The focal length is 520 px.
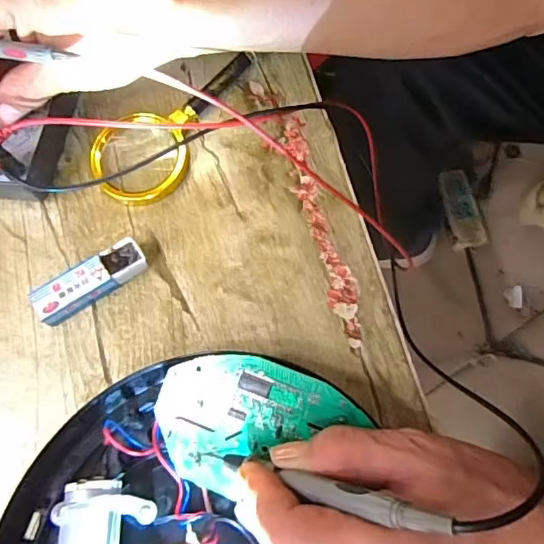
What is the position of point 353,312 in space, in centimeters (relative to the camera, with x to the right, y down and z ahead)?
(5.5, 2.6, 35.1)

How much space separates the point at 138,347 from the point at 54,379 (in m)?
0.06

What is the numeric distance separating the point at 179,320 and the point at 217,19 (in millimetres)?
193

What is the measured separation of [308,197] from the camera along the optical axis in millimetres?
371

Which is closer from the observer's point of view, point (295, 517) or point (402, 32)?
point (295, 517)

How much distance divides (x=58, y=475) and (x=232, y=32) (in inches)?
10.90

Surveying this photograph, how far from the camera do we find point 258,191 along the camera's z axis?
373mm

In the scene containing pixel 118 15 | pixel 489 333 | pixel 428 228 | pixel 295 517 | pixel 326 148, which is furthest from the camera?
pixel 489 333

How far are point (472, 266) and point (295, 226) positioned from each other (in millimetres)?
583

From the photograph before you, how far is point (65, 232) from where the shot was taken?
0.37 m

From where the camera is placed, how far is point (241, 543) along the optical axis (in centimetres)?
28.9

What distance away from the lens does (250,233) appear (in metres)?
0.37

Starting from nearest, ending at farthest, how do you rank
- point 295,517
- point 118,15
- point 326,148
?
point 295,517, point 118,15, point 326,148

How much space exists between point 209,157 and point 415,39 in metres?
0.17

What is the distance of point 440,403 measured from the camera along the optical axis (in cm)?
77.1

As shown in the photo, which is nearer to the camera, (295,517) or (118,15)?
(295,517)

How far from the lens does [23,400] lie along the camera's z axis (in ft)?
1.13

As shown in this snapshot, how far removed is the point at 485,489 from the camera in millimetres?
219

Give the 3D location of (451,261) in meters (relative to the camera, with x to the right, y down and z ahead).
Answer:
(0.300, -0.019, 0.855)

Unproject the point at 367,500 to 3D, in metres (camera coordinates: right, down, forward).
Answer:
(0.037, 0.087, 0.212)

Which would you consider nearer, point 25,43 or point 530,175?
point 25,43

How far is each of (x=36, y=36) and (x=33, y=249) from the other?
0.474ft

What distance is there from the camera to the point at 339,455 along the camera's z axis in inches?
9.55
